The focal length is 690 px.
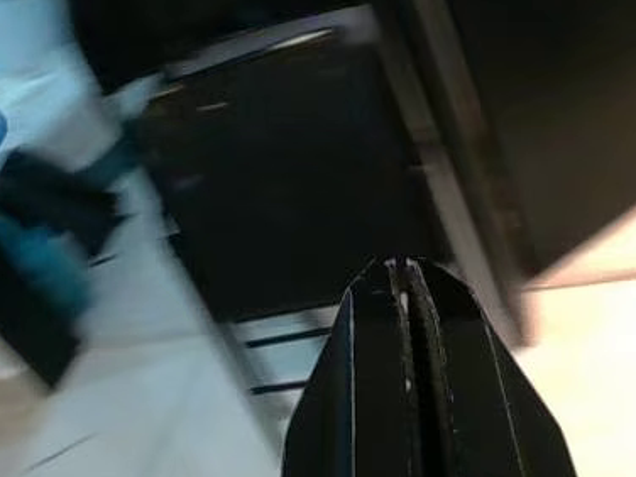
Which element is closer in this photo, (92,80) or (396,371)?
(396,371)

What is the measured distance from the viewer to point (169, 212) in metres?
1.020

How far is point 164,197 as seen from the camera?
3.321 feet

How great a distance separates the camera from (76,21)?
0.925 metres

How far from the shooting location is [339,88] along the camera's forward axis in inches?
34.52

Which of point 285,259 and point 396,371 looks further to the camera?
point 285,259

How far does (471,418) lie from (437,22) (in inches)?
37.79

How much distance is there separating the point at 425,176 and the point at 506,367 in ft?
2.697

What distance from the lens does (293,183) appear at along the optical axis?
3.086 feet

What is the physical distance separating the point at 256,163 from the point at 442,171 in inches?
10.58

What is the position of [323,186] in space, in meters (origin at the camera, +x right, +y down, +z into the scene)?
(0.009, -0.071, 0.931)

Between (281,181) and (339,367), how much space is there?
34.21 inches

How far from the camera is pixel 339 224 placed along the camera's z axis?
94.5cm

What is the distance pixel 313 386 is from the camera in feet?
0.284

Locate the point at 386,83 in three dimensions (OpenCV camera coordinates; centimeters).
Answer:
(9.0, -20.3, 88.5)

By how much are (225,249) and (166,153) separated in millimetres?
163

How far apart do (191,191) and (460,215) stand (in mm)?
405

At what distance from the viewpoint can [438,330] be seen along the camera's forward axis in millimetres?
85

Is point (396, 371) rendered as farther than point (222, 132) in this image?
No

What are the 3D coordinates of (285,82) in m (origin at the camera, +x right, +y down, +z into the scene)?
(-0.043, -0.207, 0.894)

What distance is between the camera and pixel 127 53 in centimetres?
93.9
